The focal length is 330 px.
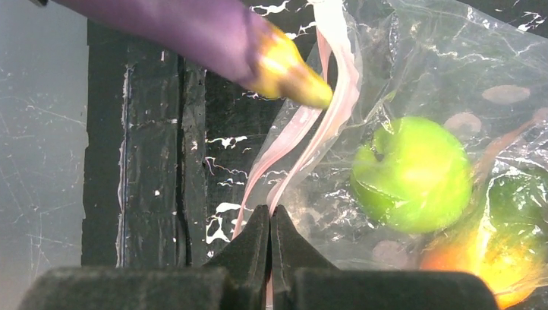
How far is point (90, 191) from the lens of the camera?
36.4 cm

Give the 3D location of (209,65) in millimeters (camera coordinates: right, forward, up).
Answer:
(-31, 162, 43)

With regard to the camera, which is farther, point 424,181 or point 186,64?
point 186,64

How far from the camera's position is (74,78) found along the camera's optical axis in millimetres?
396

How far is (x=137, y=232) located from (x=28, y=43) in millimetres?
298

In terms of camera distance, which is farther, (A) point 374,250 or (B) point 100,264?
(B) point 100,264

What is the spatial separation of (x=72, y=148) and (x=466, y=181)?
40.3 cm

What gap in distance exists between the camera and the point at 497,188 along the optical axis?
24.0 centimetres

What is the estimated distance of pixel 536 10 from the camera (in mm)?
263

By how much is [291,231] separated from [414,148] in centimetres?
17.1

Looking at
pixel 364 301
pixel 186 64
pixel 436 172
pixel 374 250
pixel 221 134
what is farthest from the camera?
pixel 186 64

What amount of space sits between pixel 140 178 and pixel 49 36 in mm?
234

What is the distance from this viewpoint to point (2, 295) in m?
0.382

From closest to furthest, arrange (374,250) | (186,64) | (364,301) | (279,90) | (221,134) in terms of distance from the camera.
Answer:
(364,301)
(279,90)
(374,250)
(221,134)
(186,64)

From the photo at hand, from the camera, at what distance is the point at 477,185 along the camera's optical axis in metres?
0.244

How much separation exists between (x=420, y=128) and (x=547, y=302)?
0.512 ft

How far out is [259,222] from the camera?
0.385 feet

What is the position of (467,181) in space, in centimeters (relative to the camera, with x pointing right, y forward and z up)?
(14.2, 23.9, -1.9)

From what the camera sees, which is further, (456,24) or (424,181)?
(456,24)

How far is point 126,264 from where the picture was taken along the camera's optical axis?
0.340 m

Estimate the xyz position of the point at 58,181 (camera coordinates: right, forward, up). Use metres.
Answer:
(-0.251, 0.381, -0.032)

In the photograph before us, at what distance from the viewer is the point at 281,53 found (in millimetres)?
145

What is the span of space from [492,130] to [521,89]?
0.128 feet
